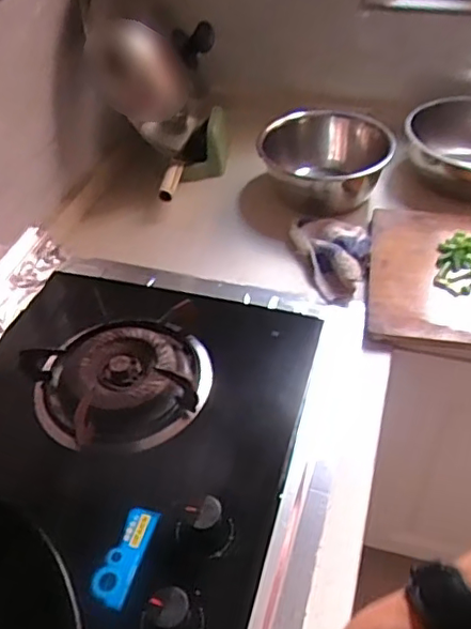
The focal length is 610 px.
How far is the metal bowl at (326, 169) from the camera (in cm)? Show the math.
Edges: (256, 148), (396, 148)
True span ≈ 23.1 cm
Apparent span = 396 − 256 = 140 px
Depth = focal length × true span / apparent span = 610 × 23.1 / 140 = 100.7 cm
